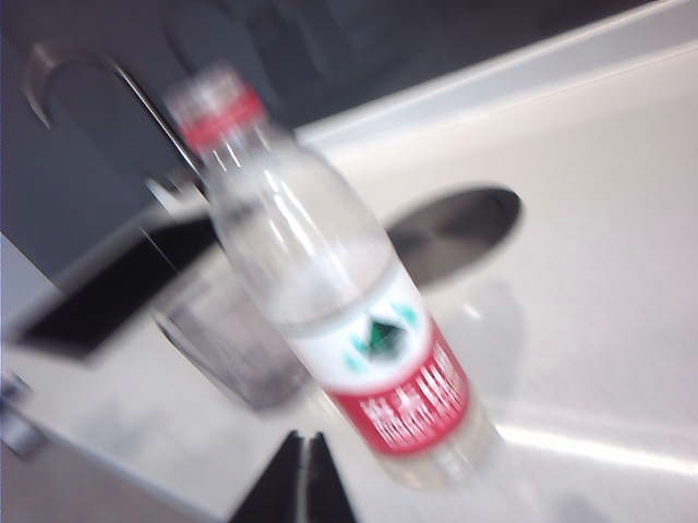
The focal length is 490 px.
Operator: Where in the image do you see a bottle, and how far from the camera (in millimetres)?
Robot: 328,283, 198 mm
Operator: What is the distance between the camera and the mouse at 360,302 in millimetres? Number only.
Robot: not in view
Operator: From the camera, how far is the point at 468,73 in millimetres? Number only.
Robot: 675
